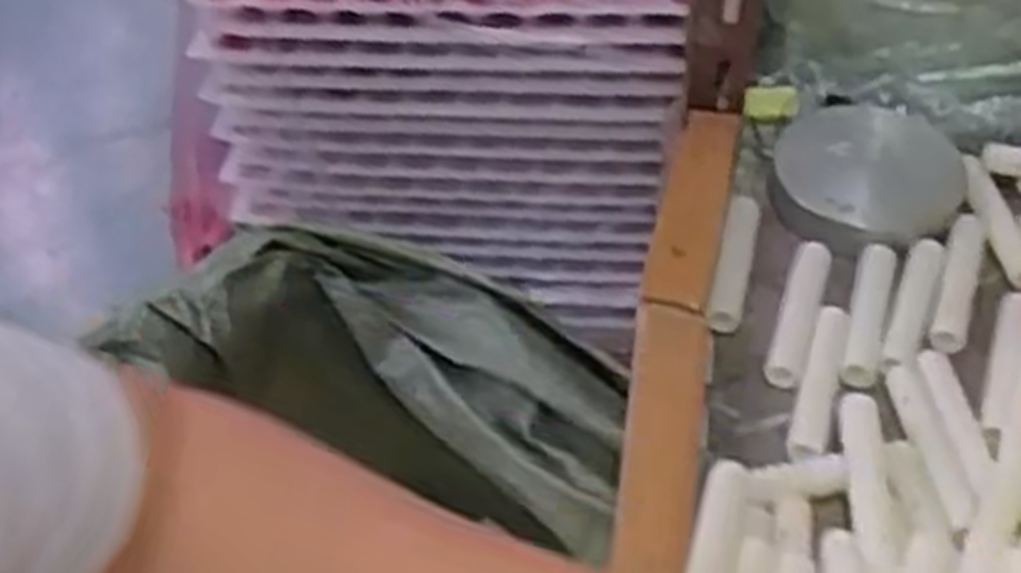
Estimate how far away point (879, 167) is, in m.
0.640
